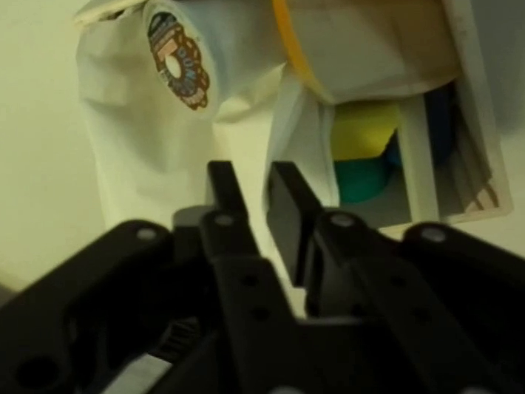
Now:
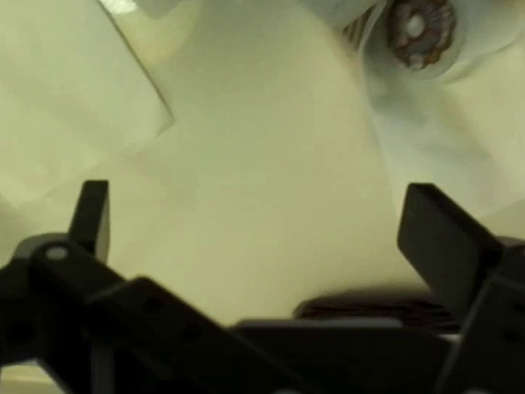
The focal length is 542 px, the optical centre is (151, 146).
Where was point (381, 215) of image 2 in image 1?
hidden
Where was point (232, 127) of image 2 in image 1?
[36, 90]
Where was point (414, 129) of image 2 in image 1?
[138, 164]
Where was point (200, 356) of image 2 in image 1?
on the gripper
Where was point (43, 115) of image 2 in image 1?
out of view
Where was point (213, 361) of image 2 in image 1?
on the gripper
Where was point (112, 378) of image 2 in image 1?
on the gripper
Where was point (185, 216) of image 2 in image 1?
out of view
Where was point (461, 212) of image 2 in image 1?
on the gripper
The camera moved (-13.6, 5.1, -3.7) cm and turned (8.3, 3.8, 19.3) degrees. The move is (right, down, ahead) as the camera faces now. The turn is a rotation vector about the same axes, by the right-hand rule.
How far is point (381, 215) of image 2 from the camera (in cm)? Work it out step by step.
In image 1: hidden, so can't triangulate
Estimated depth: about 37.1 cm
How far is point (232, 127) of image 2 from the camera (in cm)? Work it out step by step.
In image 1: (36, 90)
Lens distortion: small
With the camera's turn undone = (36, 90) rotated by (-8.3, -3.8, -19.3) degrees = (-1, 215)
Parallax in x = -1 - 232 = -233 px
Pixels from centre = -1 - 151 = -152 px
Depth = (focal length * move right - pixels from centre * move ahead) / parallax = (542 * (-13.6) - (-152) * (-3.7)) / (-233) = (-7371.2 - 562.4) / (-233) = -7933.6 / (-233) = 34.0 cm
